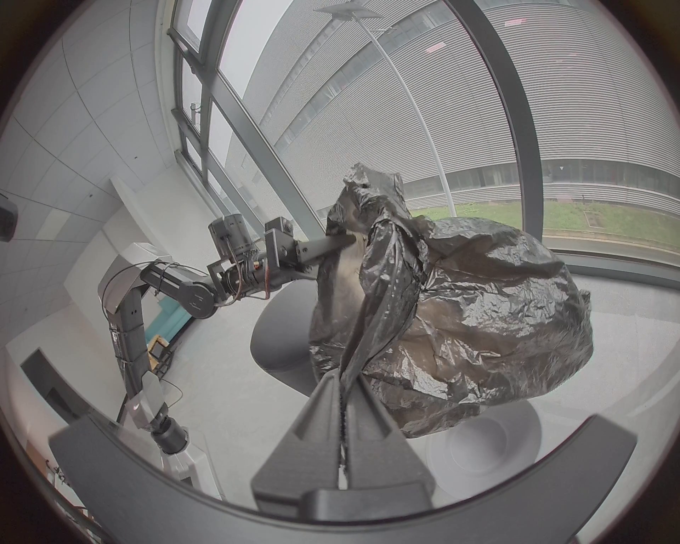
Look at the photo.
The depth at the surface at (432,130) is 53.9 cm.
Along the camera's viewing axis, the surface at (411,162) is 70.4 cm out.
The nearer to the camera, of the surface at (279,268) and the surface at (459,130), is the surface at (279,268).
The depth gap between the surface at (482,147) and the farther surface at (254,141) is 65.0 cm.
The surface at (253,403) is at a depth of 82.0 cm.
